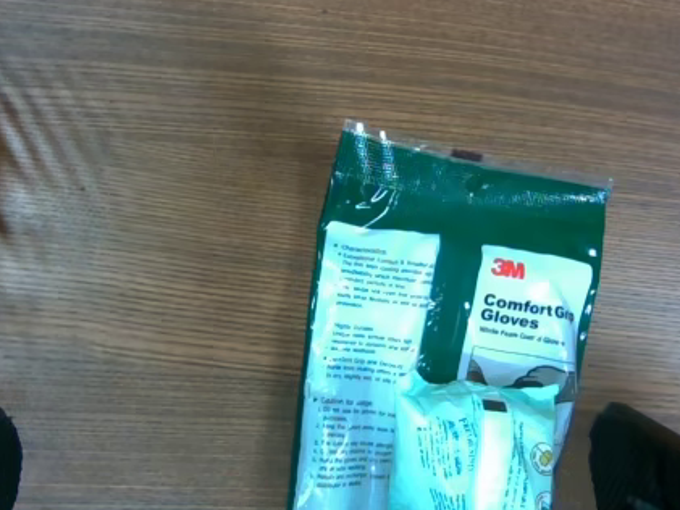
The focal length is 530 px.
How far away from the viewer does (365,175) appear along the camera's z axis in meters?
0.23

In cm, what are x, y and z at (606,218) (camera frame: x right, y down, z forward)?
(13.5, -1.8, 27.1)

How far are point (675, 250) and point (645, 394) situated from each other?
0.07 metres

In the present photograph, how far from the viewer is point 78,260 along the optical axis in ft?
0.75

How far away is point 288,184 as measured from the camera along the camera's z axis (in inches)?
9.66

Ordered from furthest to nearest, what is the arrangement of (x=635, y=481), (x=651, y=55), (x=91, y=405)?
(x=651, y=55)
(x=91, y=405)
(x=635, y=481)

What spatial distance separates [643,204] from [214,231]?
21.7 centimetres

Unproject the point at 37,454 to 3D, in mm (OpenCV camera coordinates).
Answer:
(-133, 87, 223)

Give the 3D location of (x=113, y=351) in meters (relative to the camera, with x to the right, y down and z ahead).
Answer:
(-0.101, 0.043, 0.230)

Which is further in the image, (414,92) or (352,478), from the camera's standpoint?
(414,92)

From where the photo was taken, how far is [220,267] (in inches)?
9.40

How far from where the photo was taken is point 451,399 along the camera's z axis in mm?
216

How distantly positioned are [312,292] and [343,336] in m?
0.02

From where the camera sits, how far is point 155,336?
0.23 metres

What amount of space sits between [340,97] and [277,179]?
0.05 metres

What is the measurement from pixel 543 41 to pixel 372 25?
8.9 cm

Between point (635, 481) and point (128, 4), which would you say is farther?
point (128, 4)

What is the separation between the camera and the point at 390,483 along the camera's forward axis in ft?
0.77

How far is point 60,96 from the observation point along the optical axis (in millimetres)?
231

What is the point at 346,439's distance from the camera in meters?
0.23

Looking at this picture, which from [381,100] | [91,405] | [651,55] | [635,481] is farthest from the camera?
[651,55]

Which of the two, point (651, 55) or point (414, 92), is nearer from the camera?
point (414, 92)

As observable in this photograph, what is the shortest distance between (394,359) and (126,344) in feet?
0.39
